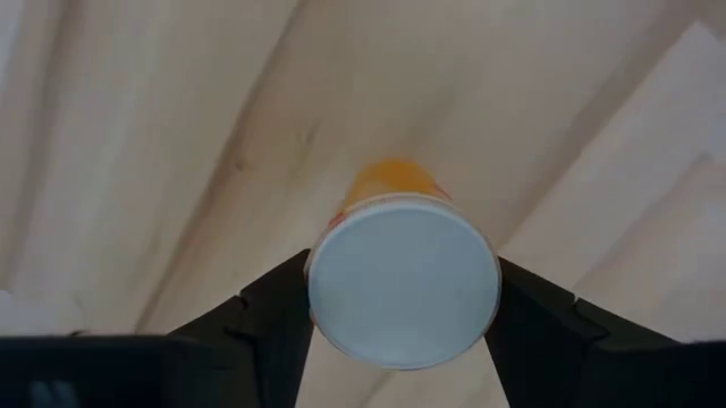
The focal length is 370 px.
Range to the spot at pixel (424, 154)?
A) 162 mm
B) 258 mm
A

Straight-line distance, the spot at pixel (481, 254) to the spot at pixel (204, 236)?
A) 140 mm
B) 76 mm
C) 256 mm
A

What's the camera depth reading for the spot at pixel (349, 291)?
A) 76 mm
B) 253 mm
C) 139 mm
A

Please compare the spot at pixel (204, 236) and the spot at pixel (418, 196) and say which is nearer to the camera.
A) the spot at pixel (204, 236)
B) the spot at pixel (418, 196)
B

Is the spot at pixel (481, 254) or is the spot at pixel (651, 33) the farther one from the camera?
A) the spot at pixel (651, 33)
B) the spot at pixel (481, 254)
A

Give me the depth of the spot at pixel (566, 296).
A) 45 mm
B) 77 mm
B

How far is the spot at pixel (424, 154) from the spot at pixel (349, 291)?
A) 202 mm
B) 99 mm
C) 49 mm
B

